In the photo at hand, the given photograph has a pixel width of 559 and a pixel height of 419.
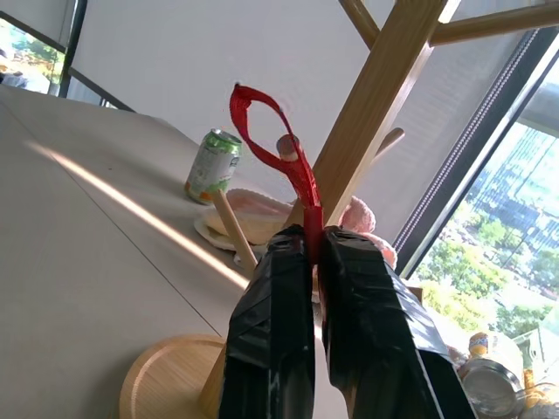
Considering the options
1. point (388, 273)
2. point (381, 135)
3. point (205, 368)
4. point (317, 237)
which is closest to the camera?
point (388, 273)

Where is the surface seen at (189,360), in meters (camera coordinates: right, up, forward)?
(-0.065, -0.115, 0.261)

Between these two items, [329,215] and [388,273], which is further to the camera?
[329,215]

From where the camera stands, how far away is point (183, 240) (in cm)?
43.6

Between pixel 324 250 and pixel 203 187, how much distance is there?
1.542 feet

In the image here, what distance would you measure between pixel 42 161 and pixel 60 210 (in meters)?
0.127

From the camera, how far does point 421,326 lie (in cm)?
6.1

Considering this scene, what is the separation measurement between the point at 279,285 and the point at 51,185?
0.447m

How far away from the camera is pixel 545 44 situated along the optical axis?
597 millimetres

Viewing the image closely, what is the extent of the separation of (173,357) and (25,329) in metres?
0.104

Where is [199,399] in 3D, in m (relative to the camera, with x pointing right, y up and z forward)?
(-0.051, -0.129, 0.232)

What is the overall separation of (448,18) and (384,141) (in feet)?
0.226

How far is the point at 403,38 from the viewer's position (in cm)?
15.1

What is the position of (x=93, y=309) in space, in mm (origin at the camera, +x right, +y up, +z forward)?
(-148, -82, 279)

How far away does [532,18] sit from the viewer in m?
0.137

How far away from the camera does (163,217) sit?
1.527 feet

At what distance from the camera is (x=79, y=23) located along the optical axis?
1128mm

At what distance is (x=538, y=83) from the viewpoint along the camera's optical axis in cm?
64.8

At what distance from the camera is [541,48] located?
0.600m

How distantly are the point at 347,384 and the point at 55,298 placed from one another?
0.924ft

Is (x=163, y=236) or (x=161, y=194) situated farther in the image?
(x=161, y=194)

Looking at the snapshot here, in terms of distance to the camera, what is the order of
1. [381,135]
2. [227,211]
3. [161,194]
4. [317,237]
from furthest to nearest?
[161,194], [227,211], [381,135], [317,237]
